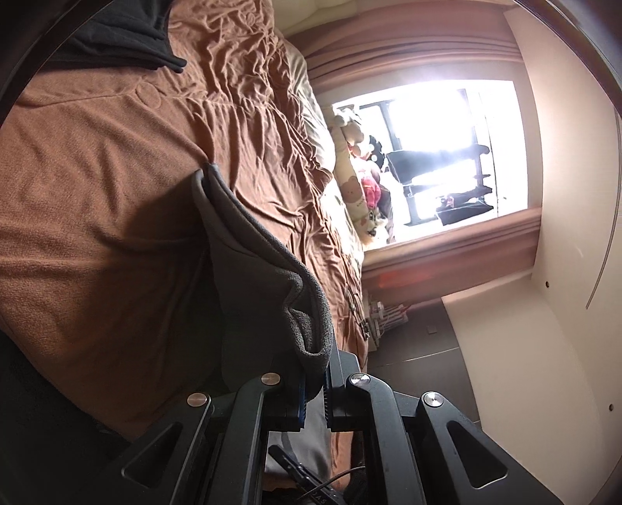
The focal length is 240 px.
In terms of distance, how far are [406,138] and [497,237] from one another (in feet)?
4.03

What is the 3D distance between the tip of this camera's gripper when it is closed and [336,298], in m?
0.74

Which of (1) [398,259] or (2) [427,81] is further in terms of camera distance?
(1) [398,259]

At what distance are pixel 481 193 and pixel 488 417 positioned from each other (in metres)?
2.05

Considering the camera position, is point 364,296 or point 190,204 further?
point 364,296

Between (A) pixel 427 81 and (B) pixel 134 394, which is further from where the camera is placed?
(A) pixel 427 81

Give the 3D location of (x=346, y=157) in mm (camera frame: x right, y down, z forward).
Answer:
(245, -800, 1571)

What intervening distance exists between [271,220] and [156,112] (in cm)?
36.1

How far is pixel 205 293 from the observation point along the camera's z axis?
10.17 inches

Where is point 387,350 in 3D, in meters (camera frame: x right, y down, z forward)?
(0.687, 0.742, 2.021)

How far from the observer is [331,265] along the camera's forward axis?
2.838 ft

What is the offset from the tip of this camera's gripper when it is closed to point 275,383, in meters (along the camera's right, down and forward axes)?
(-0.013, 0.006, -0.053)

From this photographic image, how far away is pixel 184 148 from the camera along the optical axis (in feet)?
0.89

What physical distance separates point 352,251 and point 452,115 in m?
1.72

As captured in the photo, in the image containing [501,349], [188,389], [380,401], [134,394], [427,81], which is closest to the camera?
[380,401]

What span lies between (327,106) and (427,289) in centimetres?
178.6

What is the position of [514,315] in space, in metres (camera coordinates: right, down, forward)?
(1.932, 0.443, 1.644)

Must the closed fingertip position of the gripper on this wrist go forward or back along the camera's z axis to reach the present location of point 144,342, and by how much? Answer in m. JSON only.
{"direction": "forward", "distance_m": 0.036}

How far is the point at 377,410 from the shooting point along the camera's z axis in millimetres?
62

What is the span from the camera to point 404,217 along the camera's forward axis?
2.46m

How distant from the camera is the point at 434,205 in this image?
215.6 cm

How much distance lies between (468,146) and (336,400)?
2.50 metres

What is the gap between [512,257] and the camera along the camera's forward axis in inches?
68.05

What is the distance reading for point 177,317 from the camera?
0.694 ft

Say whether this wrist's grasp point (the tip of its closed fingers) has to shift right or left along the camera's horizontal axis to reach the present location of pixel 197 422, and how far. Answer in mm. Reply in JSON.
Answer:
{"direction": "left", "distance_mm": 34}

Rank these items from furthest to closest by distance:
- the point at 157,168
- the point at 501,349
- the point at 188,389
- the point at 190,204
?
the point at 501,349 → the point at 190,204 → the point at 157,168 → the point at 188,389

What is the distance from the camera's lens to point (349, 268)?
1159 millimetres
